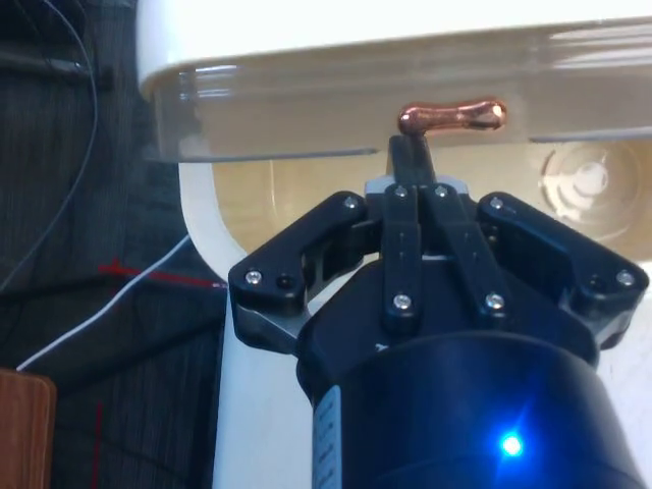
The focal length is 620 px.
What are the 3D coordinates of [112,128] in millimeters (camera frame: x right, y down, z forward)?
(-487, -287, 1410)

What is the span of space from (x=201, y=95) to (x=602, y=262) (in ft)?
0.637

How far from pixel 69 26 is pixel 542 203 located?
107.7 centimetres

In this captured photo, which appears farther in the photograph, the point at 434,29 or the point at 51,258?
the point at 51,258

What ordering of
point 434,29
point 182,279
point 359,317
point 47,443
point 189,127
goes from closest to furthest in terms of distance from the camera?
point 359,317, point 434,29, point 189,127, point 47,443, point 182,279

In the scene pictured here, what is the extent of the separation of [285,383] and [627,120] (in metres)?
0.369

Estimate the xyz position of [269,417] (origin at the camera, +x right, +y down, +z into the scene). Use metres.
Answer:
(-0.052, 0.144, 0.554)

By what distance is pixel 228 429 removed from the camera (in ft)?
1.857

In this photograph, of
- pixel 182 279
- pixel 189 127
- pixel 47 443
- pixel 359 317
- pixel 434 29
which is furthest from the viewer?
pixel 182 279

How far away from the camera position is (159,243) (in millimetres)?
1411

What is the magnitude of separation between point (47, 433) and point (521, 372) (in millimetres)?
653

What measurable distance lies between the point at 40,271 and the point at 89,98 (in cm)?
42.1

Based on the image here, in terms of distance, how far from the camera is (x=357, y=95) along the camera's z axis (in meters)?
0.272

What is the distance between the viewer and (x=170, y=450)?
1418 mm

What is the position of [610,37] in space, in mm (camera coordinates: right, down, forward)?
(109, -84, 241)

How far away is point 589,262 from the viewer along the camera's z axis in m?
0.161

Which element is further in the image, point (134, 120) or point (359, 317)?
point (134, 120)

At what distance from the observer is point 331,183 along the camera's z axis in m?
0.513

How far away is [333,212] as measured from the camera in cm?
18.5

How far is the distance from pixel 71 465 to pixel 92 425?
0.387 feet

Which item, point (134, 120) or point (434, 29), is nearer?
point (434, 29)

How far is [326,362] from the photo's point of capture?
14.2 cm

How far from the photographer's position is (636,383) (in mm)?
484
